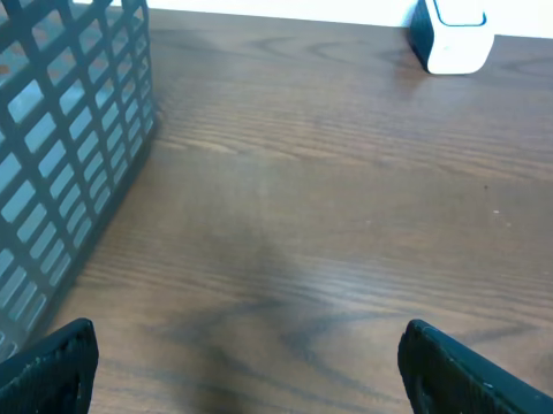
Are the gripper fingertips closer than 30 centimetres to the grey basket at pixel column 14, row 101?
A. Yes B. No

A. Yes

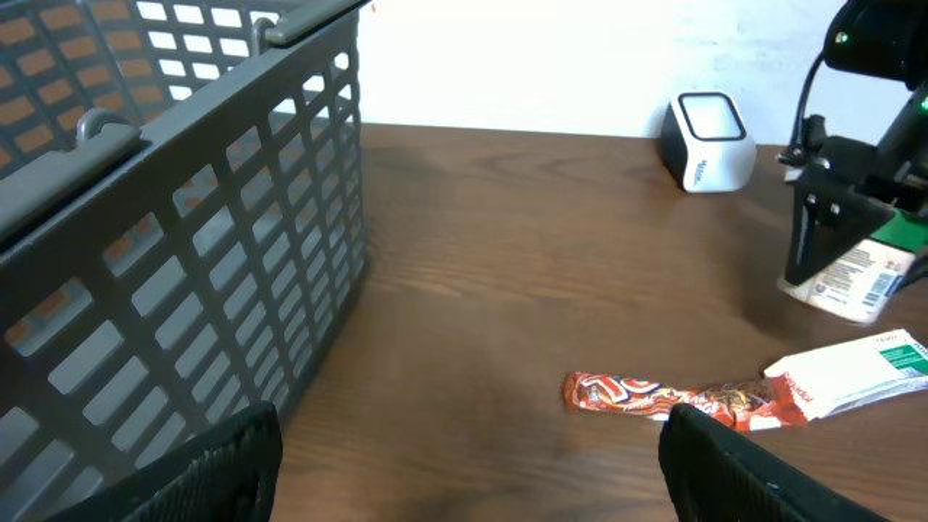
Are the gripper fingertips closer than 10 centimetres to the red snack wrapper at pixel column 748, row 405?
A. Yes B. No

B. No

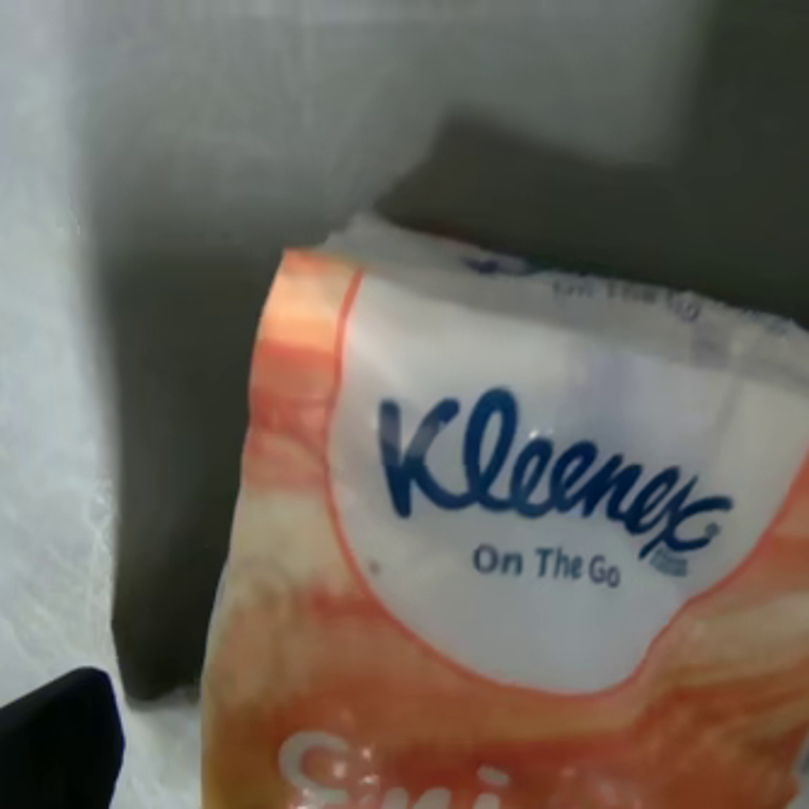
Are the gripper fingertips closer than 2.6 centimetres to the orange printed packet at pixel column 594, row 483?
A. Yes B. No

B. No

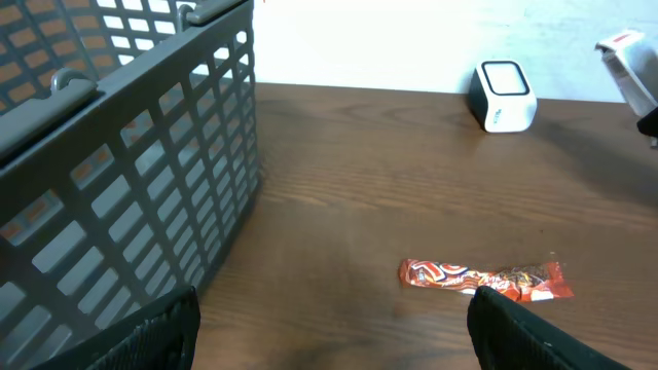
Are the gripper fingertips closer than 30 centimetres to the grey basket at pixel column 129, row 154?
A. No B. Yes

B. Yes

